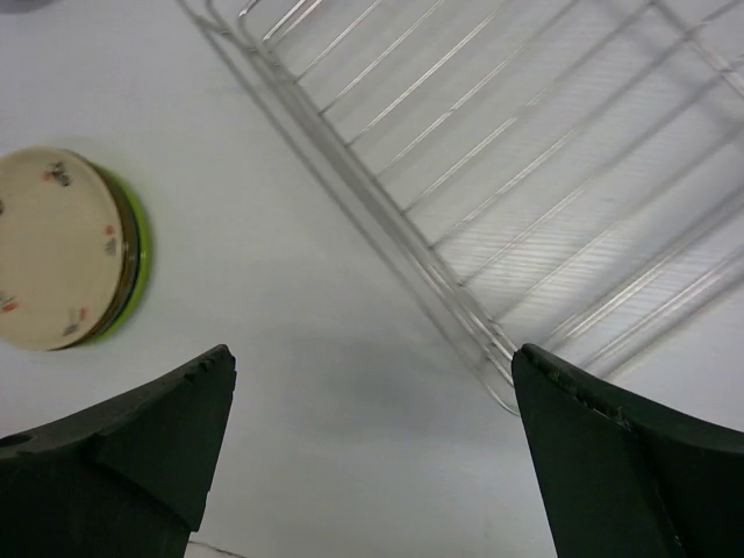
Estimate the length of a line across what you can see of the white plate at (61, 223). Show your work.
True size ≈ 14.7 cm
Edges: (61, 150), (61, 347)
Apparent size = 347 - 150 = 197 px
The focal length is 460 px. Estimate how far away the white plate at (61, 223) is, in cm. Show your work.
Depth = focal length · true size / apparent size = 460 · 14.7 / 197 = 34.3 cm
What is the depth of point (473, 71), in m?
0.308
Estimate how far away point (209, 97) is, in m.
0.346
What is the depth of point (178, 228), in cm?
35.0
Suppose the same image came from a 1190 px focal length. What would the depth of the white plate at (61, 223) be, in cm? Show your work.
Depth = focal length · true size / apparent size = 1190 · 14.7 / 197 = 88.8 cm
